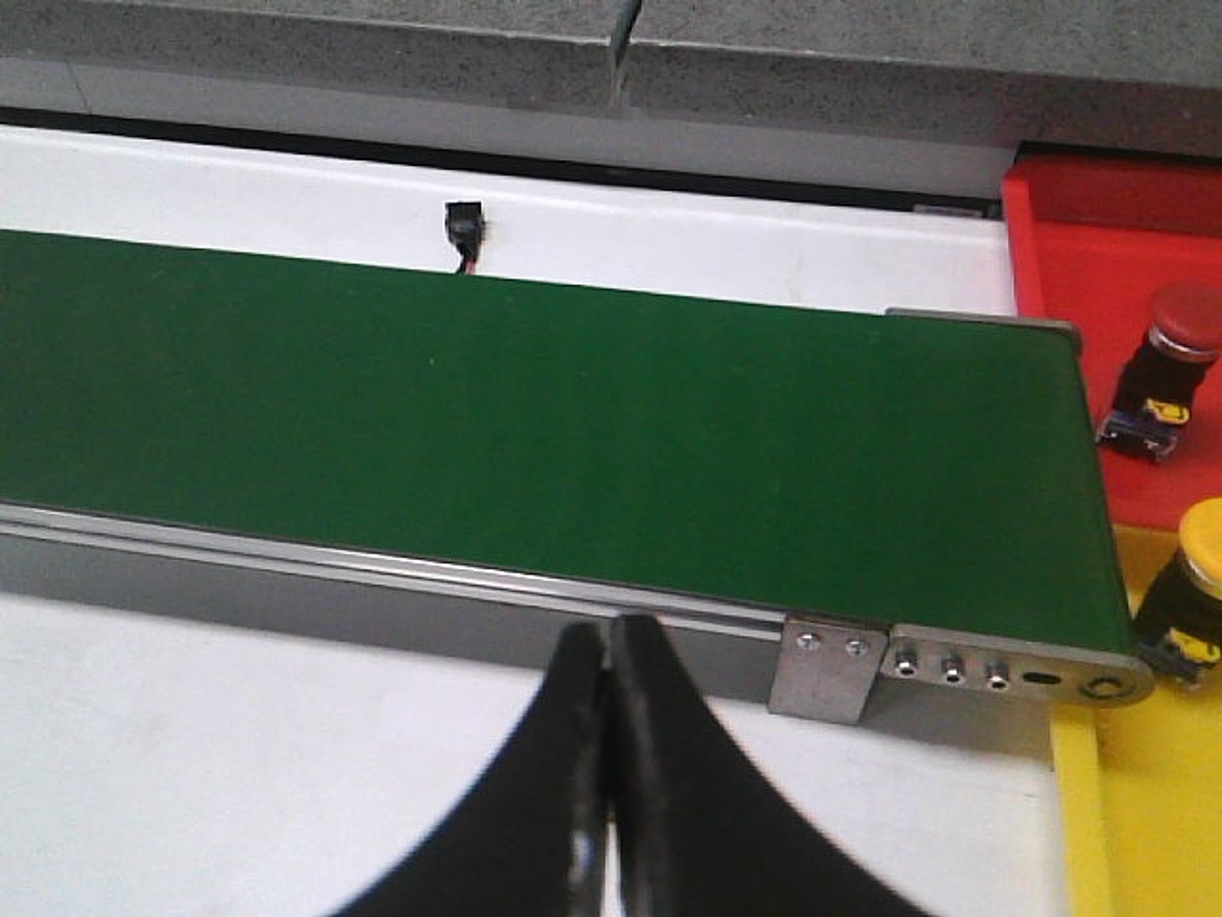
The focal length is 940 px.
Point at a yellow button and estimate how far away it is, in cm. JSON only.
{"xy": [1203, 520], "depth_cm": 31.8}
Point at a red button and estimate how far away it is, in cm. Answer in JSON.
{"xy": [1186, 306], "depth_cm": 38.1}
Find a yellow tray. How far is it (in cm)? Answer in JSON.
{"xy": [1138, 768], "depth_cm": 33.8}
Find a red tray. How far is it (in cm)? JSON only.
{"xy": [1104, 230], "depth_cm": 53.1}
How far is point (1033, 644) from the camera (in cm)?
29.7
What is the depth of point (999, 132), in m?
0.497
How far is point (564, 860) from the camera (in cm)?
6.6
